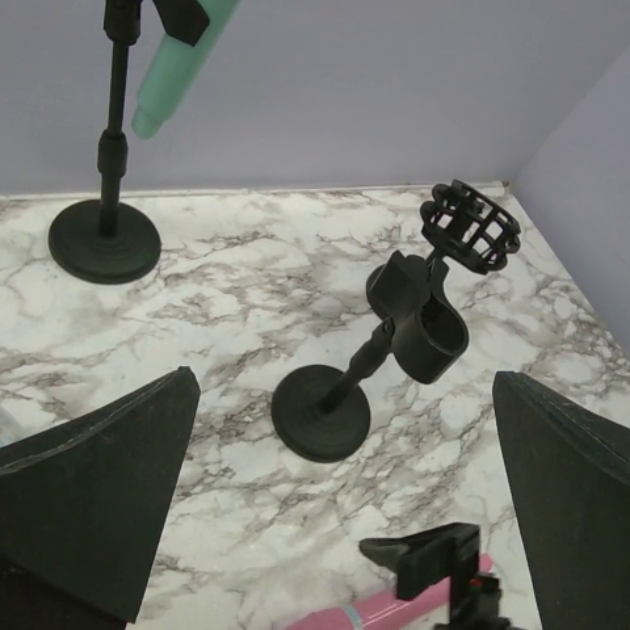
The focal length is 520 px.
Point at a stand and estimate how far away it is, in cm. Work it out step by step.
Position in the image: (320, 414)
Edges: (302, 456), (499, 207)
Apparent span = sqrt((499 - 302)**2 + (456 - 207)**2) = 318 px
Real span ~ 32.3 cm
Depth = focal length * real span / apparent span = 520 * 32.3 / 318 = 52.8 cm
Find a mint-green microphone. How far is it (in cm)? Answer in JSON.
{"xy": [177, 62], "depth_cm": 37.7}
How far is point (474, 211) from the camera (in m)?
0.535
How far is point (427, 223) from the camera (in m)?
0.501
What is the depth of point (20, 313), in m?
0.483
